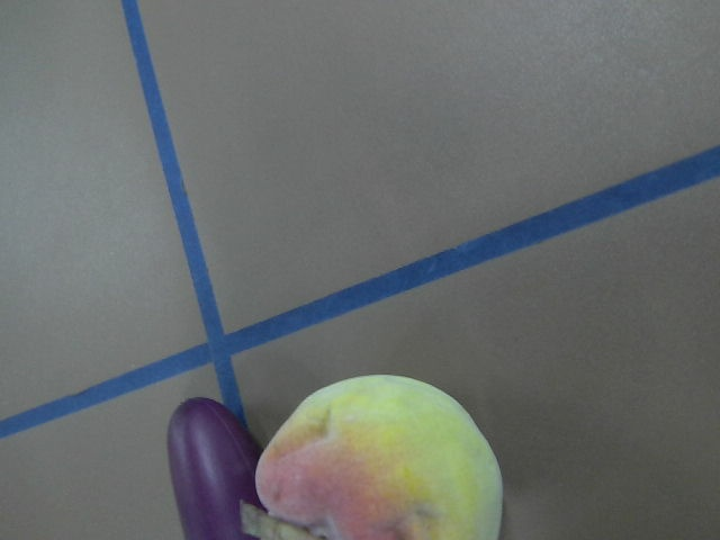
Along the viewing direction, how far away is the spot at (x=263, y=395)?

9.3 in.

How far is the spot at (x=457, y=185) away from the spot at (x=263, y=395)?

5.0 in.

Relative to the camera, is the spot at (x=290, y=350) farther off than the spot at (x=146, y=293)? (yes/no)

No.

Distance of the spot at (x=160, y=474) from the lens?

10.1 in.

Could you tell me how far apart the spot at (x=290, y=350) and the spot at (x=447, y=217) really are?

3.6 in.

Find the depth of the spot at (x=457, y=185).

8.2 in.

